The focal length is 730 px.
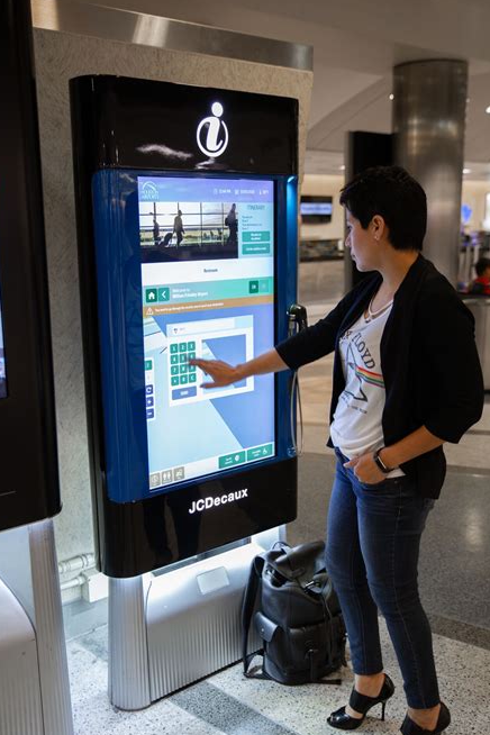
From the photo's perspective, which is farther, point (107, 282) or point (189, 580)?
point (189, 580)

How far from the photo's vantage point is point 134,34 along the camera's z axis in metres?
2.30

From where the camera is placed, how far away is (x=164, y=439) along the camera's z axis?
224 cm

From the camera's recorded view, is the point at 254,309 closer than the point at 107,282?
No

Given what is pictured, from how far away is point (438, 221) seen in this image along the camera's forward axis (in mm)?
6473

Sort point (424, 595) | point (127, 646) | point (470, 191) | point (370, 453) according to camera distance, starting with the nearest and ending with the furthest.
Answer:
point (370, 453), point (127, 646), point (424, 595), point (470, 191)

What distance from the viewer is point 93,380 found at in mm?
2062

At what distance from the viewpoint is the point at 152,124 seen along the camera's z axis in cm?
198

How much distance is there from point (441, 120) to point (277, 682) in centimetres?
518

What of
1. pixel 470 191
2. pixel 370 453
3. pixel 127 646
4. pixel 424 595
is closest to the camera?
pixel 370 453

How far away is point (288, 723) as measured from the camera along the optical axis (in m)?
2.28

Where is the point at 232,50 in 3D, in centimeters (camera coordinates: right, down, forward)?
(-4, -110, 254)

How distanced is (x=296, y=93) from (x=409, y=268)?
119cm

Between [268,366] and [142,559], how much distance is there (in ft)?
2.29

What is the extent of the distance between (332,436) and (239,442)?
44 cm

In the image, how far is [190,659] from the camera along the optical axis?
246cm

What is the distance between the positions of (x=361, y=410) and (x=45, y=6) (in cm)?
148

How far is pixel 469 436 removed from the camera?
227 inches

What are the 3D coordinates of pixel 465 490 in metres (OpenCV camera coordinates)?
(1.36, 0.76, 4.51)

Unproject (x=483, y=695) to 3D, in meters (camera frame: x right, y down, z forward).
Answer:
(0.79, 1.08, 2.42)

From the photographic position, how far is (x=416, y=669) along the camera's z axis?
2032mm

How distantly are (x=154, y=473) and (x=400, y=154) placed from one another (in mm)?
4986

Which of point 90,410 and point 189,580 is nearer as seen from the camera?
point 90,410
